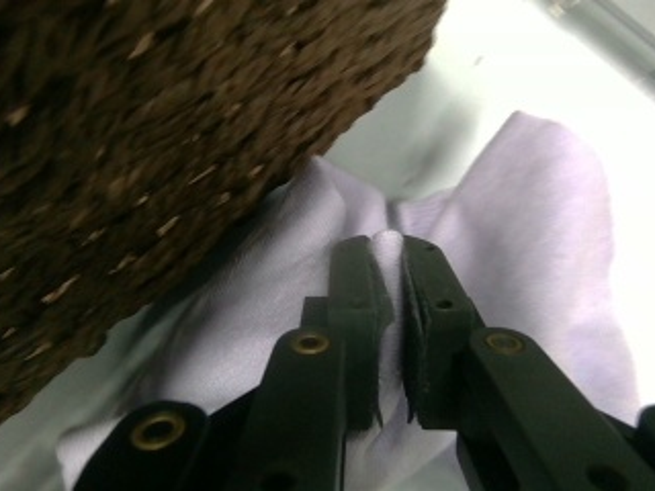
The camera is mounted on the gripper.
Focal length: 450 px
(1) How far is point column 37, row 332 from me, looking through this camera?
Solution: 9.5 centimeters
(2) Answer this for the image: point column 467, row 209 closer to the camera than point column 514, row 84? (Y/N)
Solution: Y
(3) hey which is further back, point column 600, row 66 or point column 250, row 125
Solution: Point column 600, row 66
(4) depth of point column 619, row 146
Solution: 14.8 centimeters
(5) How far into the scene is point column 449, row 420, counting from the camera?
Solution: 7.6 centimeters
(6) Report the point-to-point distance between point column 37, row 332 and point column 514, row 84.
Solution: 15.7 centimeters
